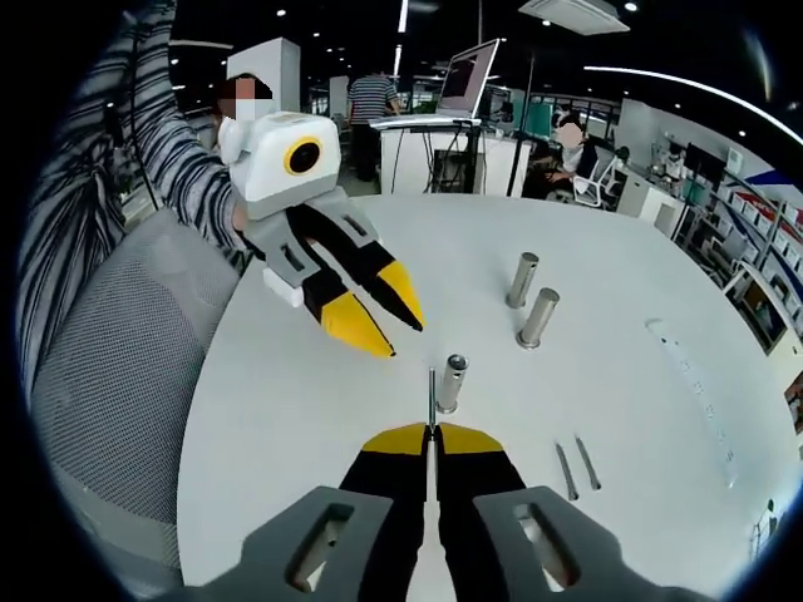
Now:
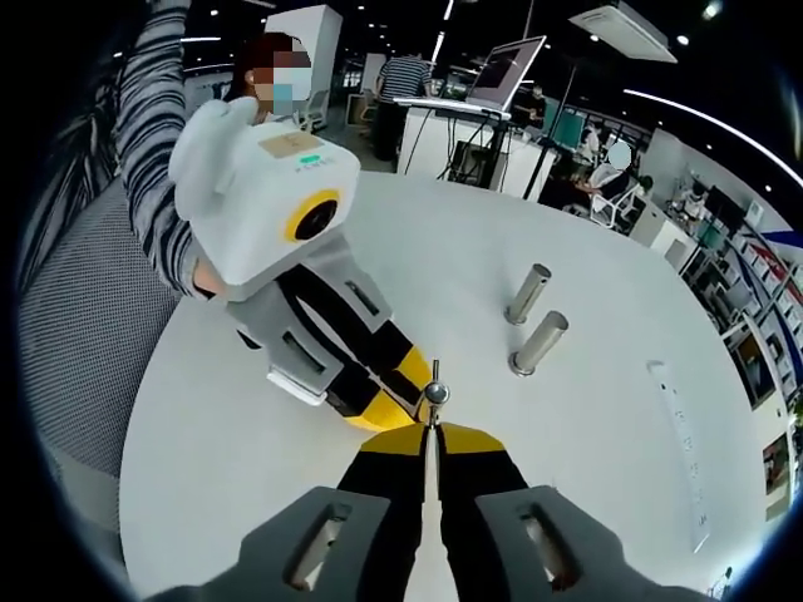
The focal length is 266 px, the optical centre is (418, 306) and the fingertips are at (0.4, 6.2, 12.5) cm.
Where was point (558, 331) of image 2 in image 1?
[552, 304]
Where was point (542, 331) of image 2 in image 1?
[539, 308]
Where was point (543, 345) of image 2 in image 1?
[541, 319]
